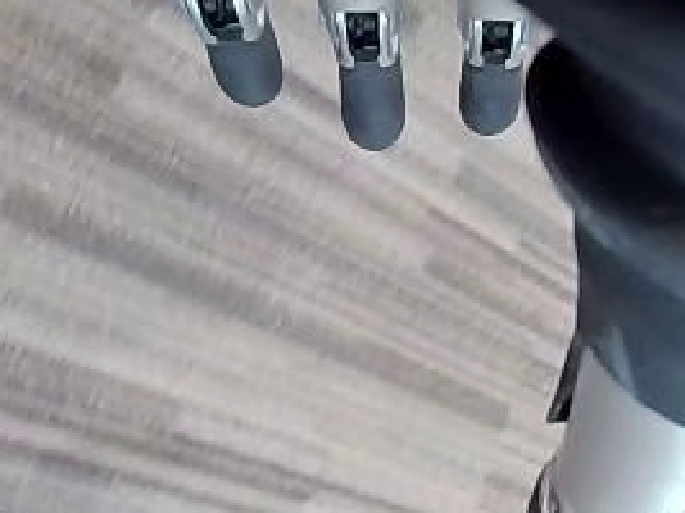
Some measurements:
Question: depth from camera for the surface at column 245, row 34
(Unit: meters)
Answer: about 0.242 meters

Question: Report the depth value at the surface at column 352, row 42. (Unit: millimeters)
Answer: about 211 millimeters

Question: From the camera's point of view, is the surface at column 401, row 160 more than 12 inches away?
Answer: yes

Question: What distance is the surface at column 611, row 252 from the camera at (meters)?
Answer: about 0.073 meters

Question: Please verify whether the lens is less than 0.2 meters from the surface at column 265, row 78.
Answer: no

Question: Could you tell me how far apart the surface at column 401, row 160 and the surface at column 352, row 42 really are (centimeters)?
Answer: about 41.2 centimeters

